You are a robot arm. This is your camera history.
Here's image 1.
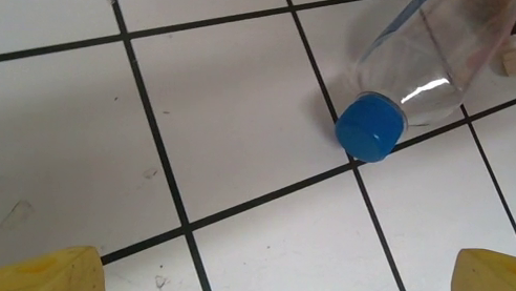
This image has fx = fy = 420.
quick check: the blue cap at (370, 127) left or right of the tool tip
right

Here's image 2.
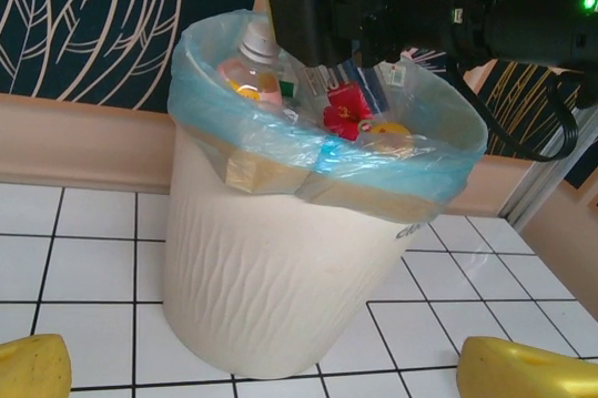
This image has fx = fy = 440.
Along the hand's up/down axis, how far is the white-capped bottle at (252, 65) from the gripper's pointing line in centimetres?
1.4 up

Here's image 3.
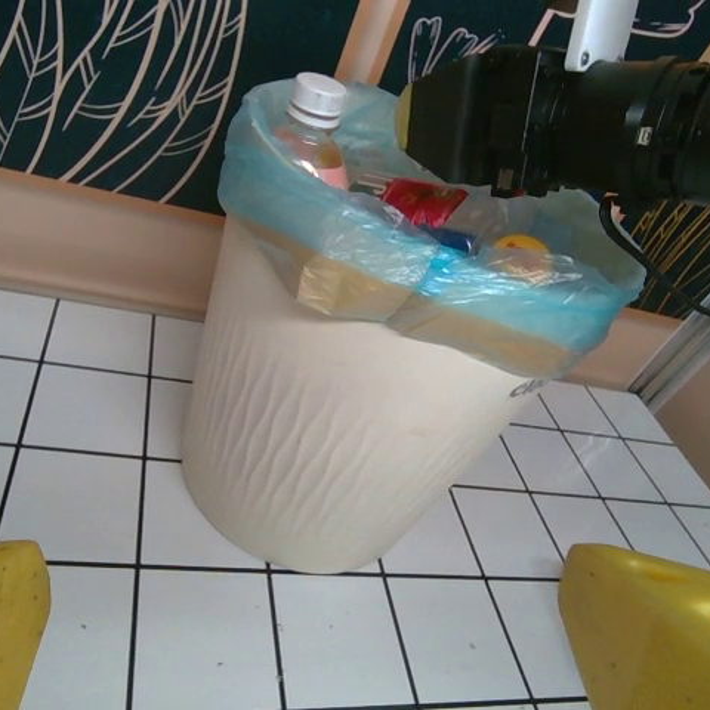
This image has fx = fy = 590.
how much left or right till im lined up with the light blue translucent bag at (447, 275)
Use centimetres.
6.5 right

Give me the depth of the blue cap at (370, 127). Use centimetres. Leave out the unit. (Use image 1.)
20.0

